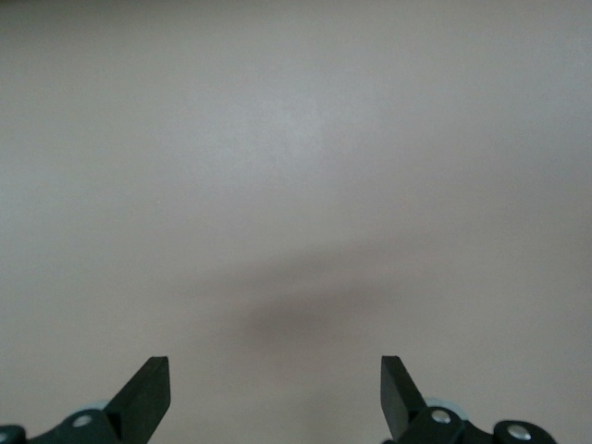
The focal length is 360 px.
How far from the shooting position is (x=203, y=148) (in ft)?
1.792

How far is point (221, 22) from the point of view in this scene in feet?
1.716

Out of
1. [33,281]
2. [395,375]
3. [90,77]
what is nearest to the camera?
[395,375]

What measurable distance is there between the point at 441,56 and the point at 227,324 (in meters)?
0.532

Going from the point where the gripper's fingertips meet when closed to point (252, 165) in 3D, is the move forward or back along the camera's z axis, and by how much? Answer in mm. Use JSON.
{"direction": "forward", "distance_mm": 386}

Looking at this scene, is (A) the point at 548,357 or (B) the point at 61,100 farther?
(A) the point at 548,357

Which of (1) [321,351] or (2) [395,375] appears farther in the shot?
(1) [321,351]

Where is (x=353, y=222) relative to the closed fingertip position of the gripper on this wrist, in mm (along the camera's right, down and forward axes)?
(97, -68, 400)

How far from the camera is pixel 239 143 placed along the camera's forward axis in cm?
54.6

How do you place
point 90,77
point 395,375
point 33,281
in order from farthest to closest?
point 33,281 > point 90,77 > point 395,375

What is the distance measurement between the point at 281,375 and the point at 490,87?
1.845ft

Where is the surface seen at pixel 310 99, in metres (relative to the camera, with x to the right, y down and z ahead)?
(0.017, -0.191, 0.539)

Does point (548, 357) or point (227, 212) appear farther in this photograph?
point (548, 357)

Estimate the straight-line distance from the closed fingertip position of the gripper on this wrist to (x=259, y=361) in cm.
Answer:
46.0

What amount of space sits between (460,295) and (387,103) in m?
0.329

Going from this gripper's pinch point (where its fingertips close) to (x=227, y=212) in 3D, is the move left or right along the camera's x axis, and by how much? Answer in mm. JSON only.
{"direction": "left", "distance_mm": 102}

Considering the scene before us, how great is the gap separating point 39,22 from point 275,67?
34.8 cm

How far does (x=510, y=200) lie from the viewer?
0.564 m

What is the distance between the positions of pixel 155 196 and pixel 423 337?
0.486m

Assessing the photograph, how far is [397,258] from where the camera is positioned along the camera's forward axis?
1.879 feet

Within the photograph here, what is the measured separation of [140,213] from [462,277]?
1.719 feet

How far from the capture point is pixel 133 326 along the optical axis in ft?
1.904

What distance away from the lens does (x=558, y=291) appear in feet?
1.915

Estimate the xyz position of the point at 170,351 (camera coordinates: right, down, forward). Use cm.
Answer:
(-21.1, 20.6, 58.7)

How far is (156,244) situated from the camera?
22.21 inches

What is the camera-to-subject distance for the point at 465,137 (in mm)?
550

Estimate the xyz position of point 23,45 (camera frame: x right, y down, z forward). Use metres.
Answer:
(-0.404, -0.265, 0.523)
